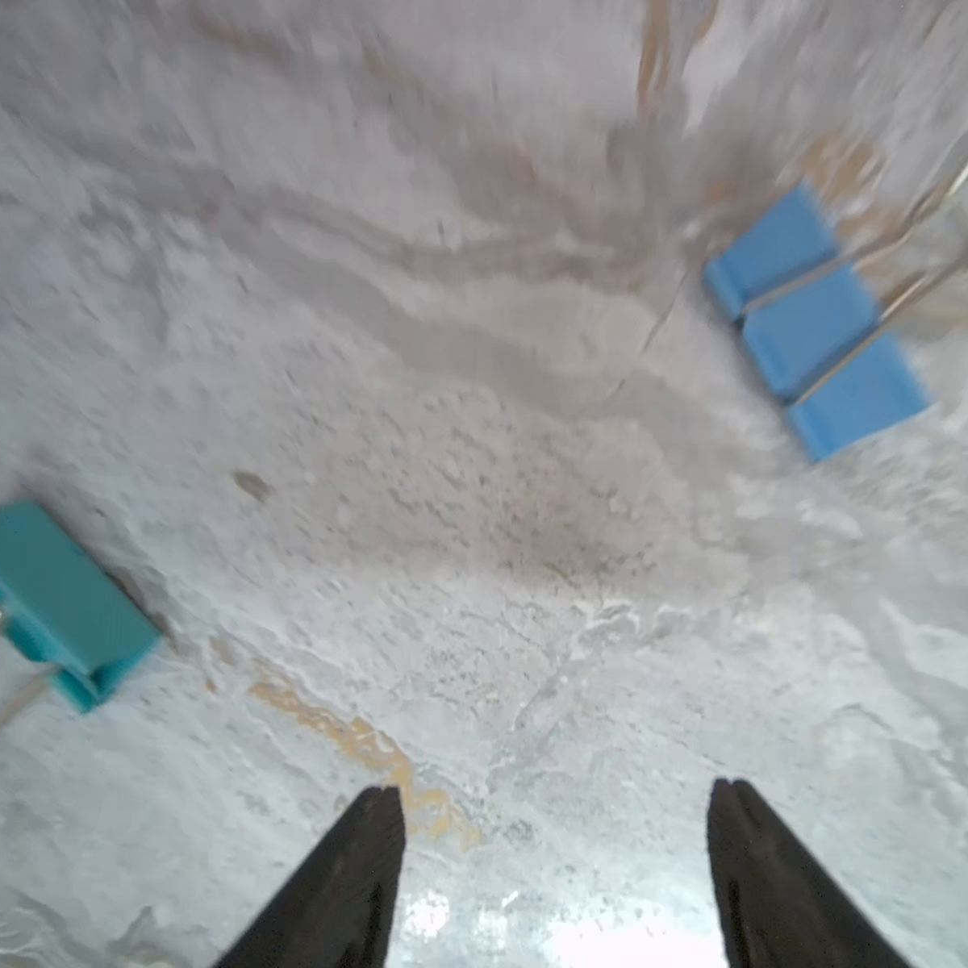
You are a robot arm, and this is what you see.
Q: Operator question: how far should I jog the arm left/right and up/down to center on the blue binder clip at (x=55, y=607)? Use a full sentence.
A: In the wrist camera view, aligning the jaws with the blue binder clip at (x=55, y=607) takes a move of 4.8in to the left and 0.2in up.
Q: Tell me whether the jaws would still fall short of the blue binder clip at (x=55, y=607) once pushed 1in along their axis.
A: Yes.
